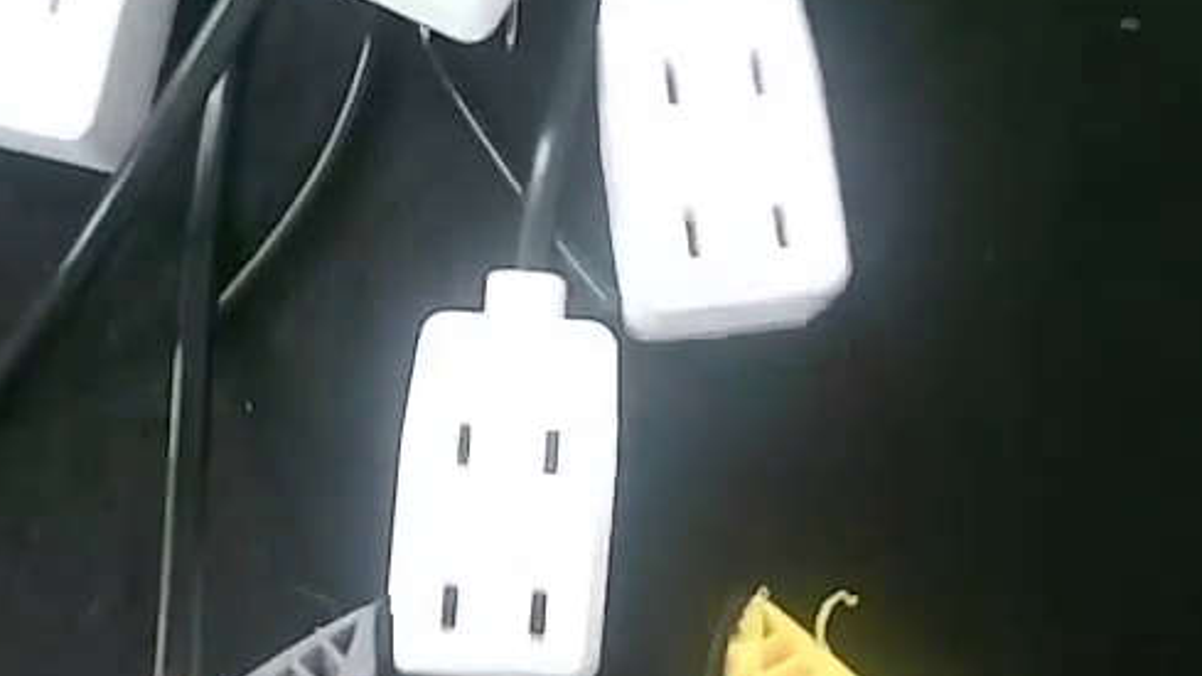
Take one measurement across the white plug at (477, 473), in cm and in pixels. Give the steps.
Real size ≈ 2.9 cm
Endpoints: (398, 467), (613, 485)
Size in the image = √((613 − 398)² + (485 − 467)²) = 216 px
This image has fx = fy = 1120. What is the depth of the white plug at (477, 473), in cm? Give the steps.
Distance = focal length × real size / size in the image = 1120 × 2.9 / 216 = 15.0 cm
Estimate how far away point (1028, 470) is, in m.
0.166
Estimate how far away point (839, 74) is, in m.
0.170
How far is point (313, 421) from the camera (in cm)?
17.0
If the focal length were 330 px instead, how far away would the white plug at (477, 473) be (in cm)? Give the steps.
Distance = focal length × real size / size in the image = 330 × 2.9 / 216 = 4.4 cm
